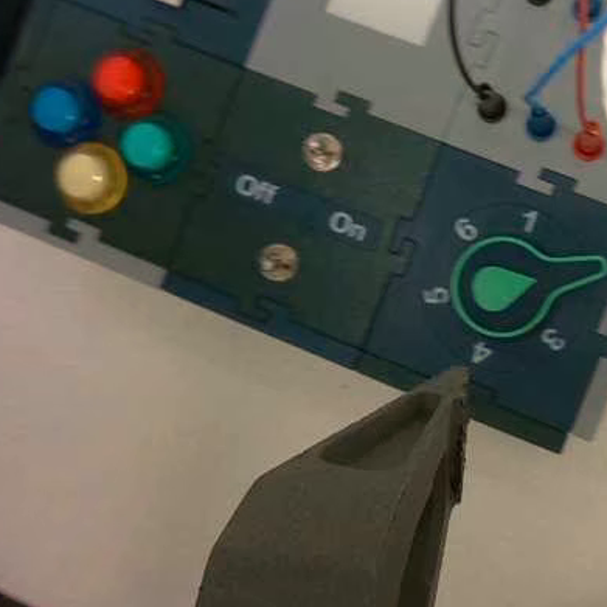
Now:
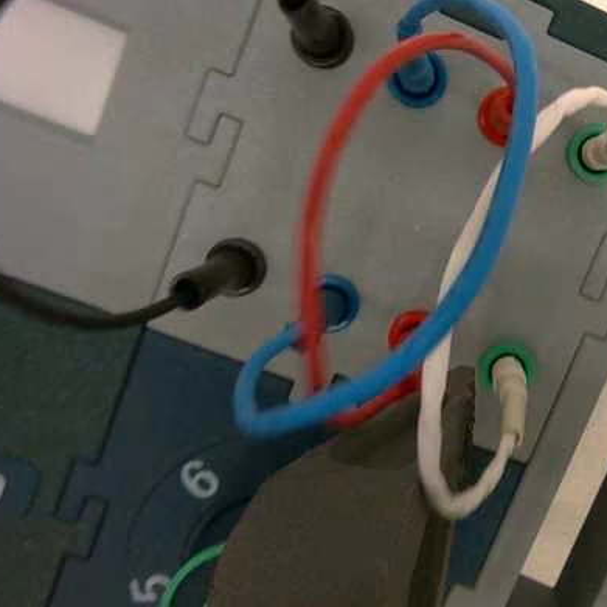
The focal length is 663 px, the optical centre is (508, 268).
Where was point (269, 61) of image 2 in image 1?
[513, 4]
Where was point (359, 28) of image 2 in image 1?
out of view
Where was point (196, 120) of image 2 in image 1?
[474, 35]
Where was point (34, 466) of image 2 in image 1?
[380, 221]
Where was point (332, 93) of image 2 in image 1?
[545, 18]
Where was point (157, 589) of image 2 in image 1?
[440, 295]
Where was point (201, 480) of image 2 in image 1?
[467, 230]
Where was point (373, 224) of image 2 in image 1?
[564, 85]
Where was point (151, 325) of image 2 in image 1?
[446, 141]
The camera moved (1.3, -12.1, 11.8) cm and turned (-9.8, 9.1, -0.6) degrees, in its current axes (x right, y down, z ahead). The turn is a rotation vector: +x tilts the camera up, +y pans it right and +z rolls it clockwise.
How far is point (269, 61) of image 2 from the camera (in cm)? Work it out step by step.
Same point in image 1: (513, 4)
Lens distortion: small
Corrected for the turn = (513, 4) rotated by (9.8, -9.1, 0.6) degrees = (406, -143)
Parallax in y = -143 - 61 = -204 px
Pixels from centre = -143 - 268 = -411 px
Depth = (focal length · move down - pixels from centre · move ahead) / parallax = (663 · (-12.1) - (-411) · 11.8) / (-204) = (-8022.3 - (-4849.8)) / (-204) = -3172.5 / (-204) = 15.6 cm
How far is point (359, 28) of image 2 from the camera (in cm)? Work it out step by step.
Same point in image 1: out of view, so can't triangulate
Estimated depth ≈ 15.3 cm
